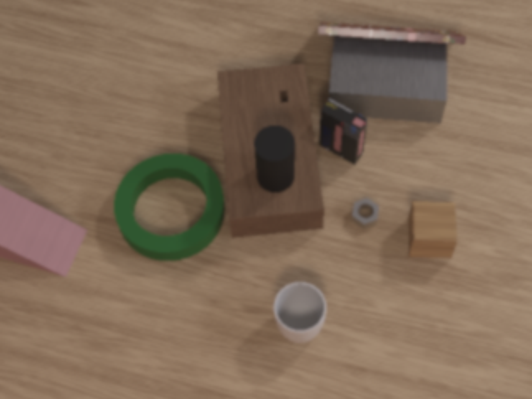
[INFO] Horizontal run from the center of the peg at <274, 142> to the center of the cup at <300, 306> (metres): 0.140
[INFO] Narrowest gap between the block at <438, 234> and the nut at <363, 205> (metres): 0.031
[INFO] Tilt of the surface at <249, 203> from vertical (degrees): 90
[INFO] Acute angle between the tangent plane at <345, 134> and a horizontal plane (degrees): 89
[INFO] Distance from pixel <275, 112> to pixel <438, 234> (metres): 0.211
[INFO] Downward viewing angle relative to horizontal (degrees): 64
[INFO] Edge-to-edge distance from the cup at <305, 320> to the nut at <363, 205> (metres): 0.096
